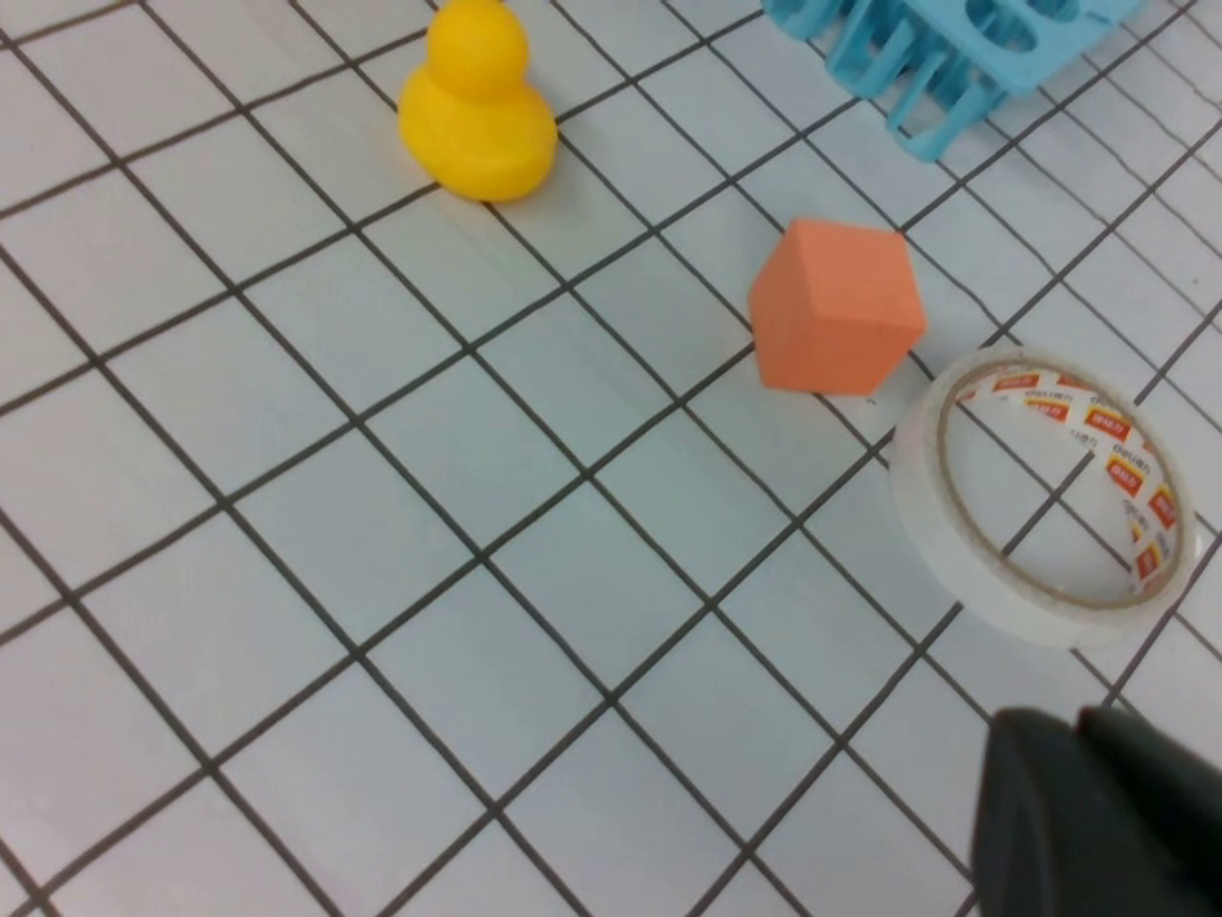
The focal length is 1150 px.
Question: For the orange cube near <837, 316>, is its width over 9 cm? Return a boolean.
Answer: False

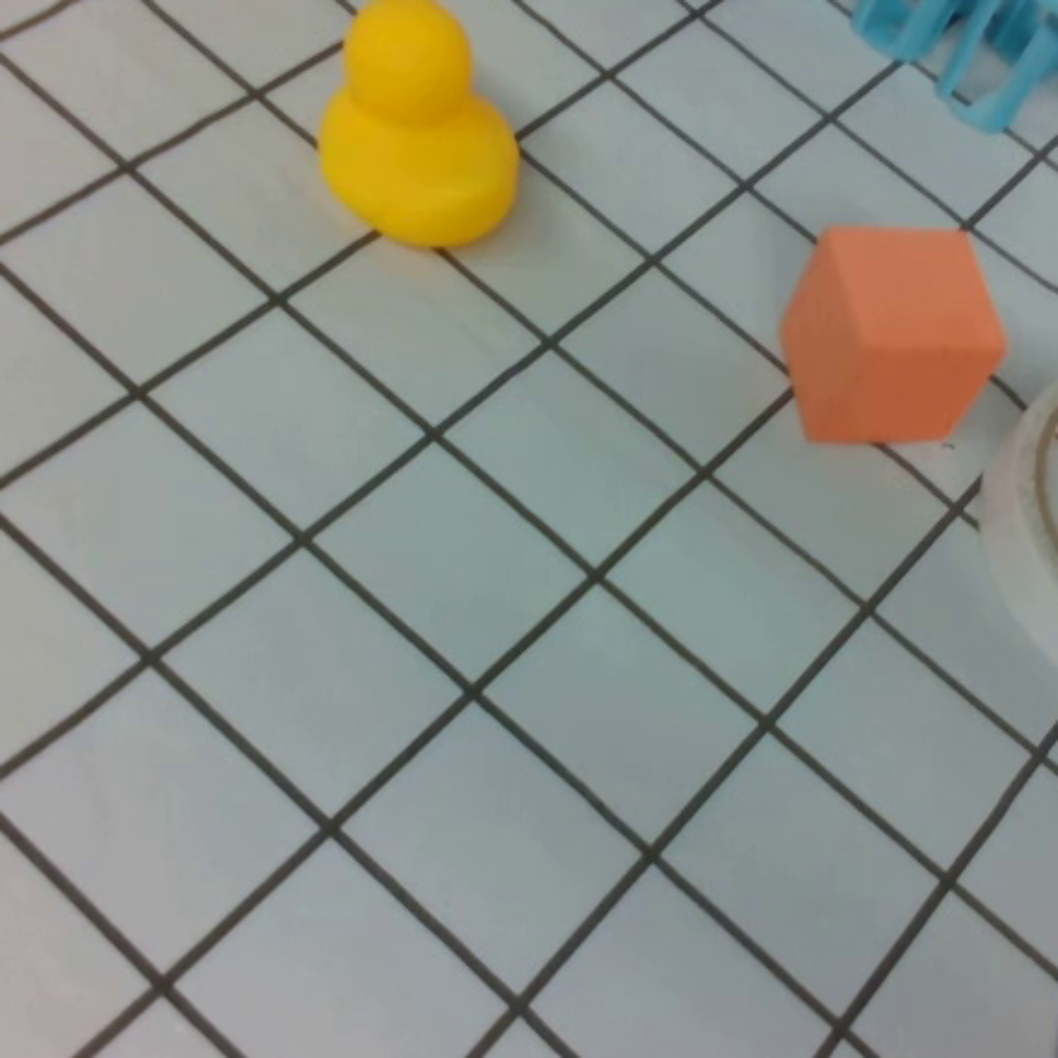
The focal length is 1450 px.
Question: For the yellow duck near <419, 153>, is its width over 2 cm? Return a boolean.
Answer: True

